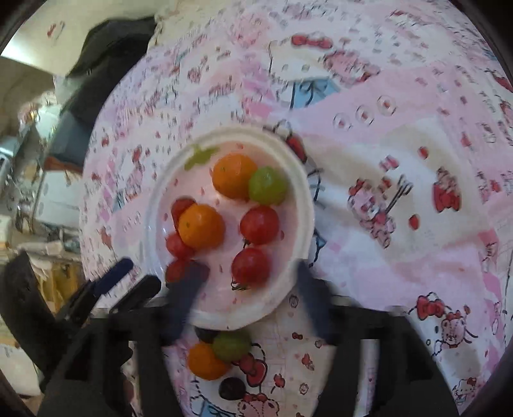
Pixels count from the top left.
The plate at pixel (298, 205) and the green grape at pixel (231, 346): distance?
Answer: 5.2 inches.
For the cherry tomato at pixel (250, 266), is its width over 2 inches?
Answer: No.
